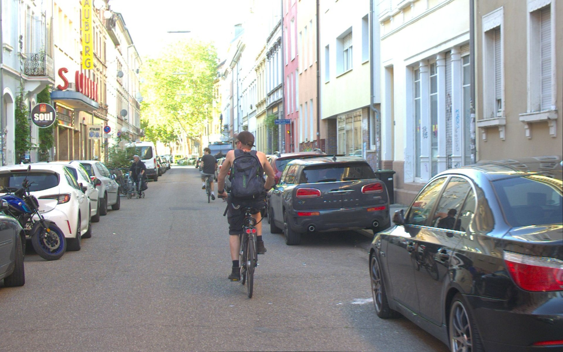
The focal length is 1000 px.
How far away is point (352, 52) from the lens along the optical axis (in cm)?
3649

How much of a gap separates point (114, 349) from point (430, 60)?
17657 millimetres

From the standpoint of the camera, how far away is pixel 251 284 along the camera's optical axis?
10.9m

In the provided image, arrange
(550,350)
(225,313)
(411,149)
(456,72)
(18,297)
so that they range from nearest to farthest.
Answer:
(550,350), (225,313), (18,297), (456,72), (411,149)

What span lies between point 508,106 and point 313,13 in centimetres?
2800

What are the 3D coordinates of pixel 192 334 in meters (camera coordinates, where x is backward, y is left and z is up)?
(-8.50, 0.73, -1.36)

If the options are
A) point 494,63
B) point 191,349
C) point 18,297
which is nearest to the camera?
point 191,349

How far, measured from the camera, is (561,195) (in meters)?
6.36

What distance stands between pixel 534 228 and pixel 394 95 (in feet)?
75.1

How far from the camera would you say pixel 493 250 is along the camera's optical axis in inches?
249

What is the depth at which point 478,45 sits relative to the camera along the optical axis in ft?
69.3

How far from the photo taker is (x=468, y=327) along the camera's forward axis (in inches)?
259

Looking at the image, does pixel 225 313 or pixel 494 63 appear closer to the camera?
pixel 225 313

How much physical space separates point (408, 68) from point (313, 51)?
769 inches

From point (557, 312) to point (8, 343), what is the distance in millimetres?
4764

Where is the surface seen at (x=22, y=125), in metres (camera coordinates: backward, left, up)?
(-36.75, 9.40, 1.69)

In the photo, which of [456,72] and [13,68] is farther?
[13,68]

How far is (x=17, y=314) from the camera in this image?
983 cm

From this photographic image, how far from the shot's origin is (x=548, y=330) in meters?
5.67

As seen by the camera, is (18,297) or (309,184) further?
(309,184)

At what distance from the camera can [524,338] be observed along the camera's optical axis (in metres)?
5.72

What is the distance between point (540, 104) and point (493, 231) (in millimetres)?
10793

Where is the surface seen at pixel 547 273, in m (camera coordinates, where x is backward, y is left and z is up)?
(-5.73, -1.53, -0.57)
